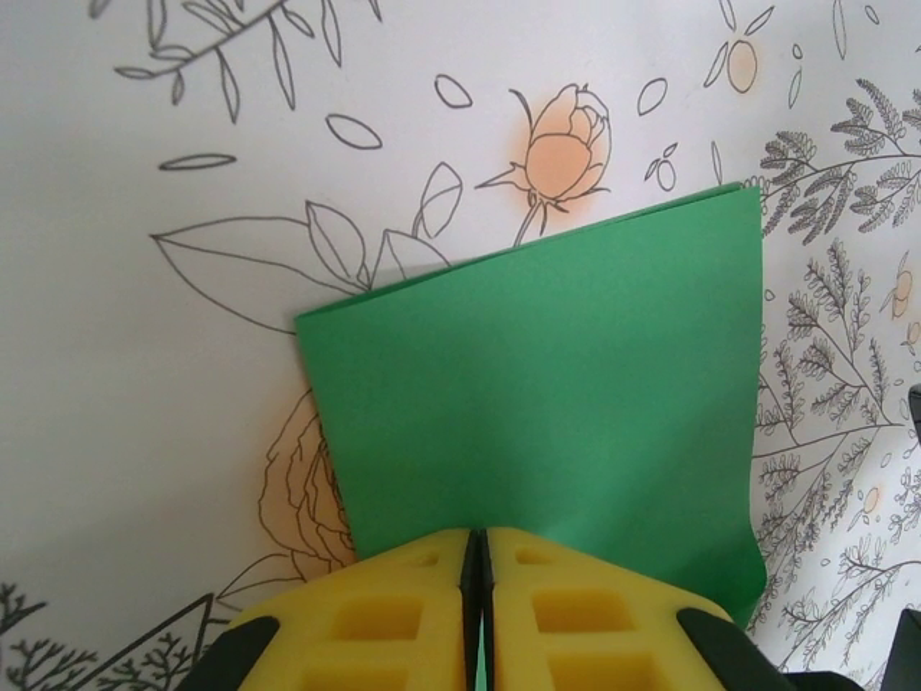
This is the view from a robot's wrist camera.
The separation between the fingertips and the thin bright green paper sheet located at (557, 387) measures 1.2 inches.
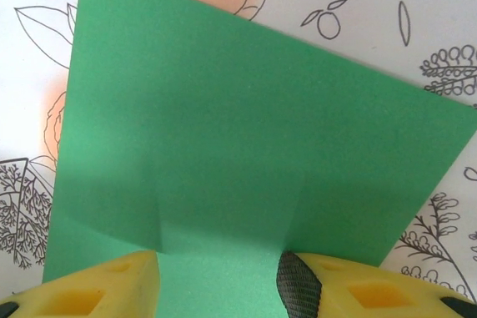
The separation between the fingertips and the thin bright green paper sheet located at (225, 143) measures 1.4 inches.
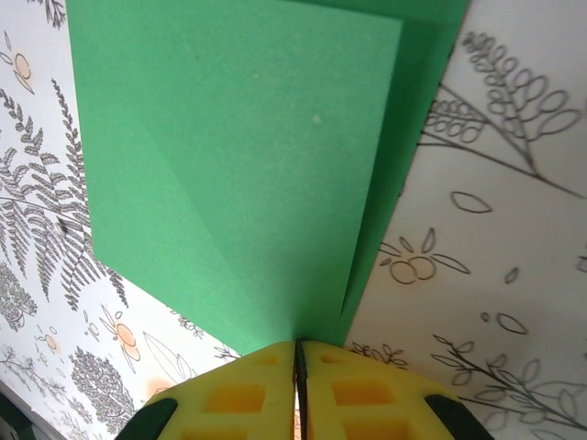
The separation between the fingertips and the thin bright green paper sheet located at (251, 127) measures 2.3 inches.
